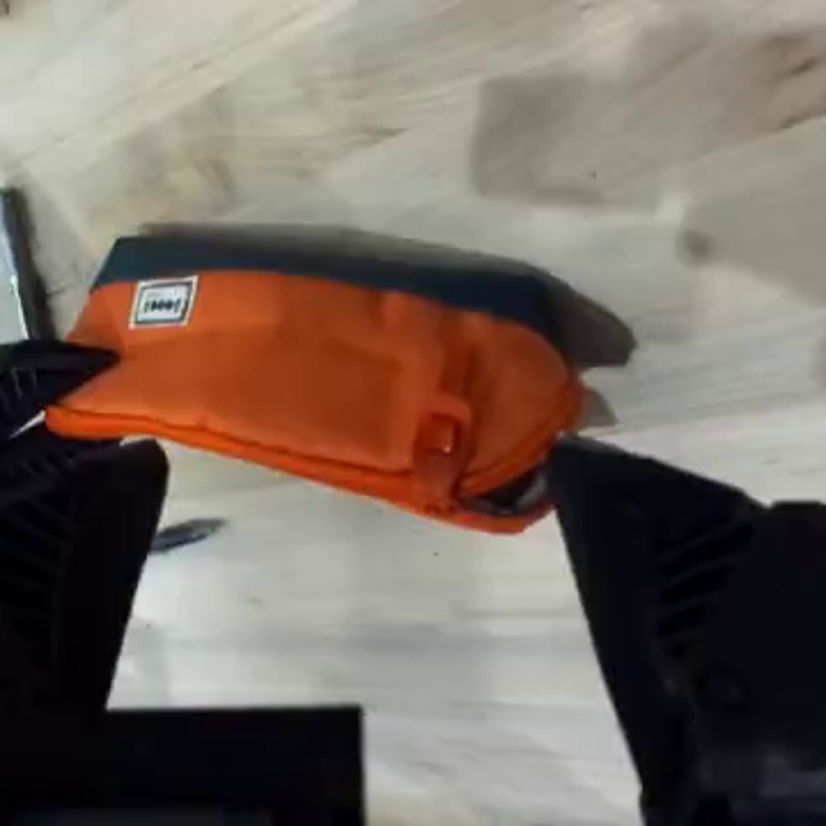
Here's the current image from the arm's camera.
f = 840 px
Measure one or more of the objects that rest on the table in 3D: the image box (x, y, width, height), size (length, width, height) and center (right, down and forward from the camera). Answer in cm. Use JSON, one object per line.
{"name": "orange pencil case", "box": [46, 236, 539, 296], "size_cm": [21.4, 6.1, 9.6], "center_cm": [-4.6, -2.5, 31.6]}

